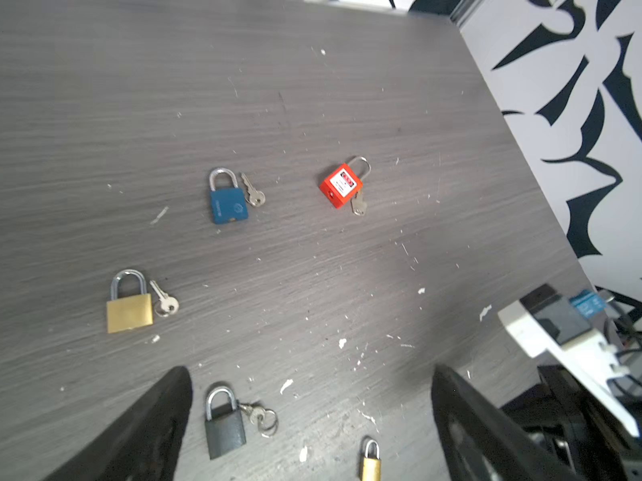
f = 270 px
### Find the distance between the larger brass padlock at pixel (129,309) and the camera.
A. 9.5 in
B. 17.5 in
A

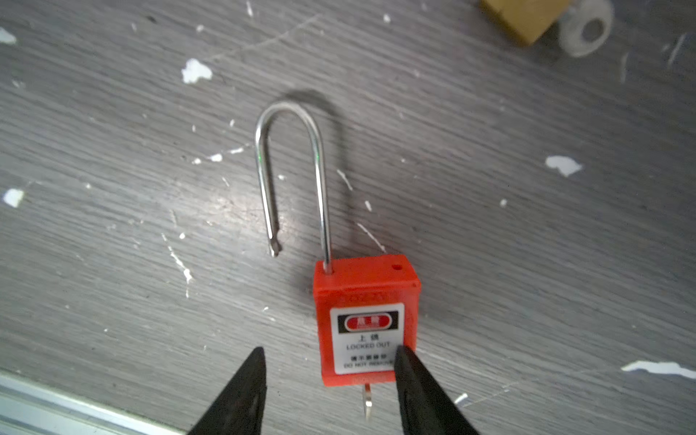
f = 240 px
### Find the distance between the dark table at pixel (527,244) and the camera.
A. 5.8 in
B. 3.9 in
B

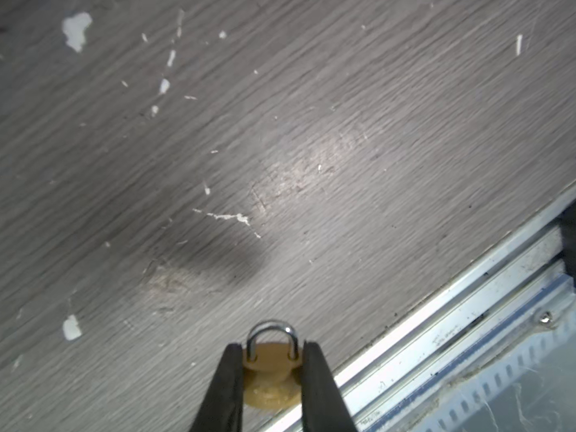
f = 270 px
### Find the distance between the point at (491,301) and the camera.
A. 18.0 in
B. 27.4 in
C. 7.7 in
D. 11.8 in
C

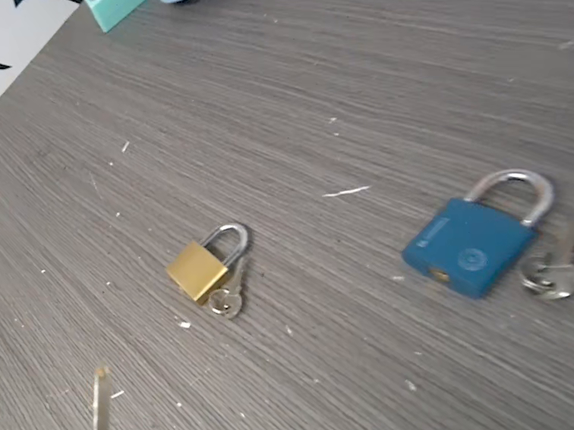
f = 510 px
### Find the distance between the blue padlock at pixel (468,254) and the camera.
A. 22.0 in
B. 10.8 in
B

